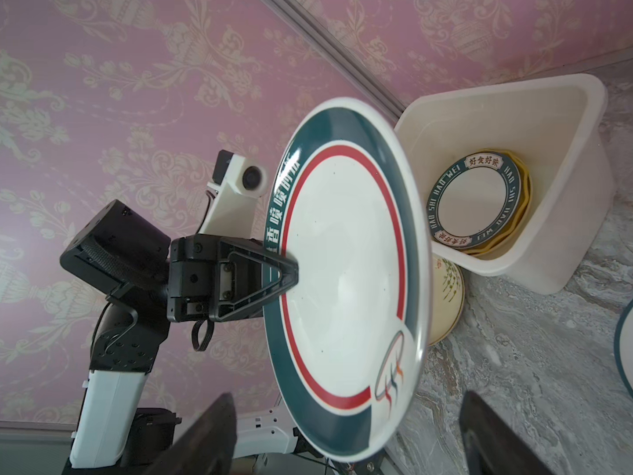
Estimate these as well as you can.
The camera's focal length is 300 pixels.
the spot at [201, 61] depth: 69 cm
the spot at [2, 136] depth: 58 cm
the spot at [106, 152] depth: 65 cm
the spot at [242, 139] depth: 75 cm
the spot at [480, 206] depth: 51 cm
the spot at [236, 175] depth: 27 cm
